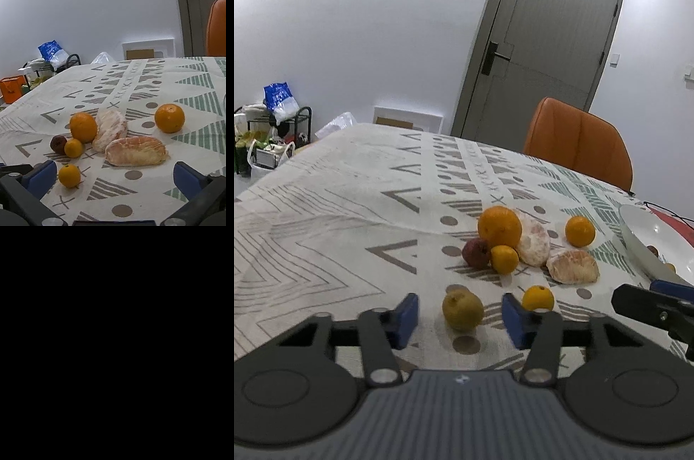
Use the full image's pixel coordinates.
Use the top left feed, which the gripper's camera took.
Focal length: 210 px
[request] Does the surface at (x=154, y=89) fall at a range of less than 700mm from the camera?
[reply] Yep.
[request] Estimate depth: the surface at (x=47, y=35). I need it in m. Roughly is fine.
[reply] 2.00m, roughly.
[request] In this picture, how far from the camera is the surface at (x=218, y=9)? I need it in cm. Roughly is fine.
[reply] It's 62cm away.
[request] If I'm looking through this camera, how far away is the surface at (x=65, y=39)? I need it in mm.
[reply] 1960mm, roughly.
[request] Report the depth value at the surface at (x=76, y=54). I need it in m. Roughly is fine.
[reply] Approximately 1.95m.
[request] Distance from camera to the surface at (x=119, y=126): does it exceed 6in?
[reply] Yep.
